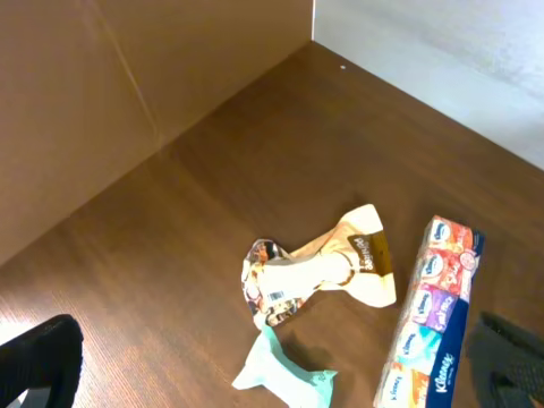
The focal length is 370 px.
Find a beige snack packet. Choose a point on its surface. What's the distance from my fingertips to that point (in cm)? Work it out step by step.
Where the fingertips would meet: pixel (285, 335), depth ≈ 9.5 cm
Beige snack packet: pixel (341, 262), depth ≈ 51.8 cm
Forward = object depth - fingertip depth = 51.8 - 9.5 = 42.3 cm
Right of the fingertips ≈ 7.5 cm
Down from the fingertips ≈ 4.7 cm
Distance = sqrt(forward^2 + right^2 + down^2) = sqrt(42.3^2 + 7.5^2 + 4.7^2) = 43.2 cm
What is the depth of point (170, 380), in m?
0.482
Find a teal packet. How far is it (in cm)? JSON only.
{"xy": [302, 387], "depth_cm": 43.2}
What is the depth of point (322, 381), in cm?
44.4
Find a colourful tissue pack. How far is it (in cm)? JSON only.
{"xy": [422, 362], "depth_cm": 43.3}
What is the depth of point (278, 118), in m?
0.712
